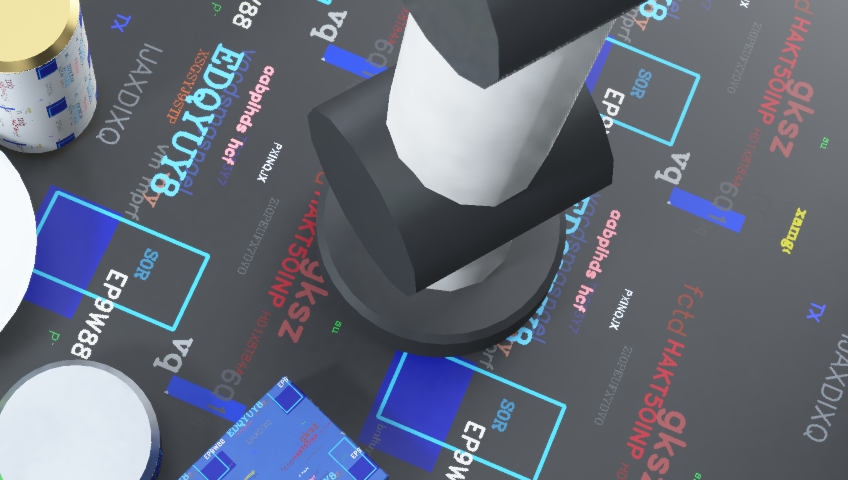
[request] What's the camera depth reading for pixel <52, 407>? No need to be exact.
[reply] It's about 1056mm away.
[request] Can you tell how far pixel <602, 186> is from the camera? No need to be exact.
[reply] The depth is 996mm.
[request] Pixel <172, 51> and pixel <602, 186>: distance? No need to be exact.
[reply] It comes to 283mm.
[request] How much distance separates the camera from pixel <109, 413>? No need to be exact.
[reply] Close to 1057mm.
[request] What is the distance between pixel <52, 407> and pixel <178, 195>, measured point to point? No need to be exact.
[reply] Around 141mm, point to point.
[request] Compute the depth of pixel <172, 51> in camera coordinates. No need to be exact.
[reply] 1156mm.
